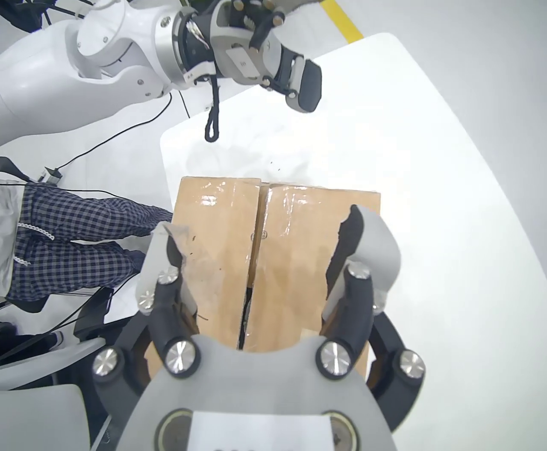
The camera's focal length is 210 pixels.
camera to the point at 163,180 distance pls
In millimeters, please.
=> ~1167 mm
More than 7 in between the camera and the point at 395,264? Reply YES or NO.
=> NO
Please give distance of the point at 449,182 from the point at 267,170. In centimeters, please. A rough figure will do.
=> ~32 cm
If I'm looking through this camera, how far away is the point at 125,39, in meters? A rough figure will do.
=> ~0.19 m
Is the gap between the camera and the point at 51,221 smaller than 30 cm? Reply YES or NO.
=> NO
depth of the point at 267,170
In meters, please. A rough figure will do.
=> ~0.41 m
